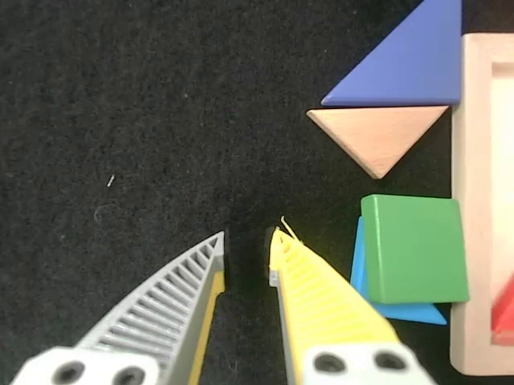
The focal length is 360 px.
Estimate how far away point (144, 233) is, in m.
0.134
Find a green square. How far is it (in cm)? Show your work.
Position in the image: (414, 249)
Endpoints: (410, 196), (419, 301)
Apparent span = sqrt((419 - 410)^2 + (301 - 196)^2) = 105 px
Physical span ≈ 3.5 cm
Depth = focal length * physical span / apparent span = 360 * 3.5 / 105 = 12.0 cm
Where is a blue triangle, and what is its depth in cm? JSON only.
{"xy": [409, 65], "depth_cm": 12.8}
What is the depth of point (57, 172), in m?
0.134
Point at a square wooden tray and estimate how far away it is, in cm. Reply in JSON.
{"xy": [475, 201], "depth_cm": 12.8}
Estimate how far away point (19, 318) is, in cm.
13.5
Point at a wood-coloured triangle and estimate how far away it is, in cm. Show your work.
Position in the image: (377, 136)
Endpoints: (376, 107), (378, 178)
Apparent span = sqrt((378 - 376)^2 + (178 - 107)^2) = 71 px
Physical span ≈ 2.4 cm
Depth = focal length * physical span / apparent span = 360 * 2.4 / 71 = 12.2 cm
